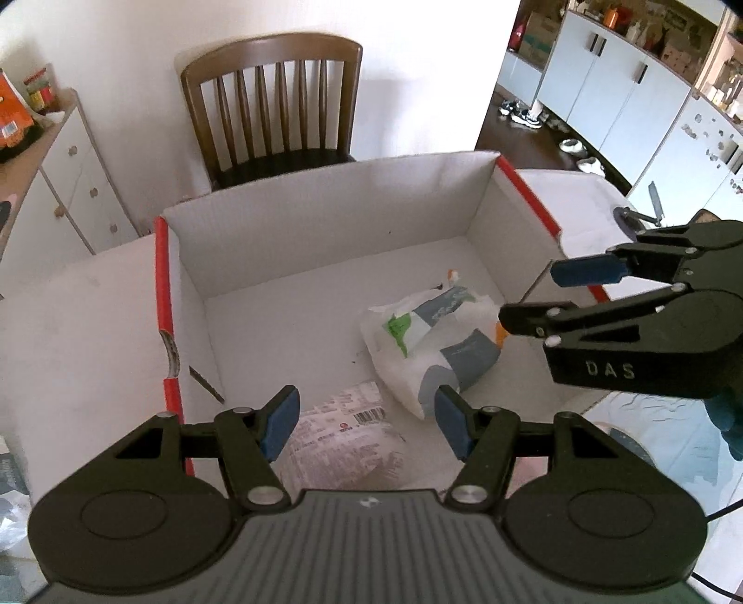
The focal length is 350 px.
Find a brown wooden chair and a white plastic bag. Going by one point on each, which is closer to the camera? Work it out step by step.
Brown wooden chair: at (272, 51), depth ~ 65.7 cm
White plastic bag: at (431, 338), depth ~ 24.4 cm
Depths: 24.4 < 65.7
Answer: white plastic bag
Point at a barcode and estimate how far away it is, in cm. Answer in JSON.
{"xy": [370, 416], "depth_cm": 21.6}
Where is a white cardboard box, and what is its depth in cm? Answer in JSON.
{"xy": [324, 242], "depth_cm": 28.8}
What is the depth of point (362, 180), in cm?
24.6
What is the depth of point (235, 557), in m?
0.041
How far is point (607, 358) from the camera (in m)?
0.099
